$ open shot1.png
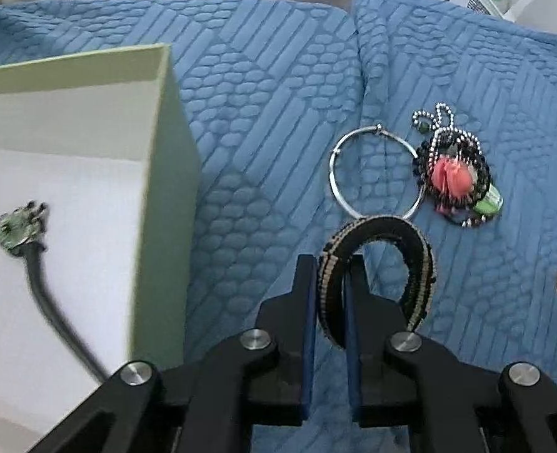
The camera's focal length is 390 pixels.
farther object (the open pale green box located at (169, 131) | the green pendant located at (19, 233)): The green pendant.
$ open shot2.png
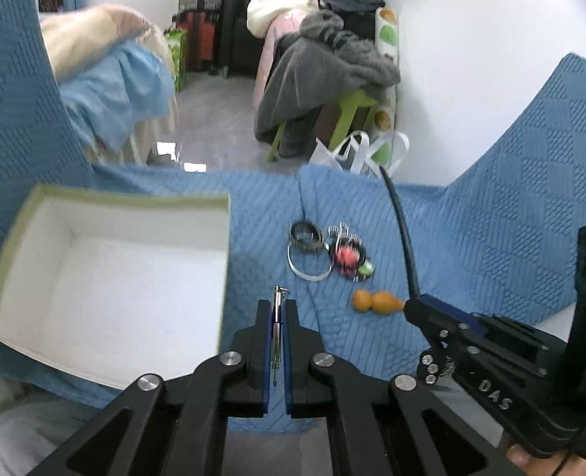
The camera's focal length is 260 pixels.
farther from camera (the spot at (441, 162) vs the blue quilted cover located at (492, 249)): The spot at (441, 162).
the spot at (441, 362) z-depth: 0.159 m.
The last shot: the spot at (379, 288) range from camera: 0.353 m.
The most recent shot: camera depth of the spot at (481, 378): 0.079 m.
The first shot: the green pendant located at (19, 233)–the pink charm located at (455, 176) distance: 0.271 m.
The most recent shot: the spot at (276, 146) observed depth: 0.974 m.
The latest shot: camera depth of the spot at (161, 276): 0.285 m.
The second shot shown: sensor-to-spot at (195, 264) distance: 0.303 m.
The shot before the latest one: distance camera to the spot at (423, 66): 0.260 m.
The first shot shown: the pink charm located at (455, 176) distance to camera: 0.214 m.
